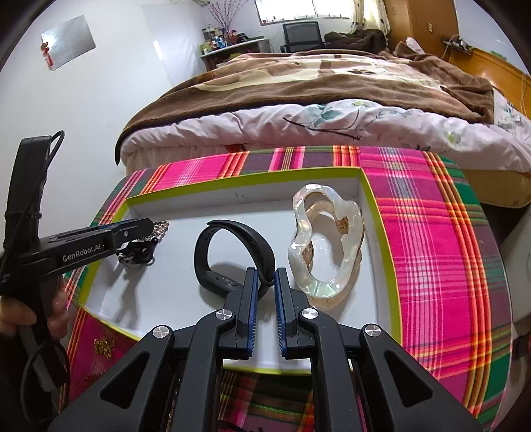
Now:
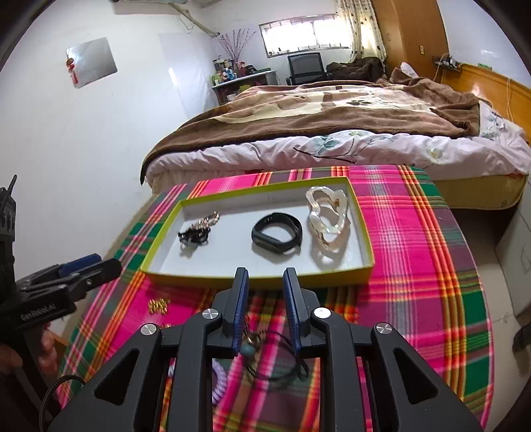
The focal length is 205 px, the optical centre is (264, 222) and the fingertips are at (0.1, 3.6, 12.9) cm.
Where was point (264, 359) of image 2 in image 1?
out of view
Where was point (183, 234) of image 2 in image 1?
[122, 252]
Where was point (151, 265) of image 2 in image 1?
[88, 300]
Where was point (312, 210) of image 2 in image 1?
[302, 230]
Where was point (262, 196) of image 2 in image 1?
[228, 193]
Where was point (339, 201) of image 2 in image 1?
[347, 220]
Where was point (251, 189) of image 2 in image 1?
[214, 183]
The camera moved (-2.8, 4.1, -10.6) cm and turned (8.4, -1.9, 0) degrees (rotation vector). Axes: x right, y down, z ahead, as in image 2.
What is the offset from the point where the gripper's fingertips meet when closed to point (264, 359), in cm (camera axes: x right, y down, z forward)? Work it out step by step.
Same point in image 1: out of view, so can't triangulate
Depth ≈ 15.7 cm
Right of the camera ≈ 0.1 cm
Down from the camera ≈ 12.5 cm
From the fingertips = (right, down, depth) - fingertips = (0.1, 12.5, 15.7) - (0.1, 3.6, 12.9) = (0.0, 8.9, 2.8) cm
Between the fingers? no
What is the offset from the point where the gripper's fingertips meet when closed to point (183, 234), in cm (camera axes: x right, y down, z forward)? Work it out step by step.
Same point in image 1: (122, 252)
Lens distortion: too large to triangulate
Depth ≈ 27.9 cm
Right of the camera ≈ -11.7 cm
Down from the camera ≈ 1.7 cm
From the fingertips = (right, down, depth) - fingertips = (-11.7, 1.7, 27.9) - (0.1, 3.6, 12.9) = (-11.8, -1.9, 15.0) cm
Between the fingers? no
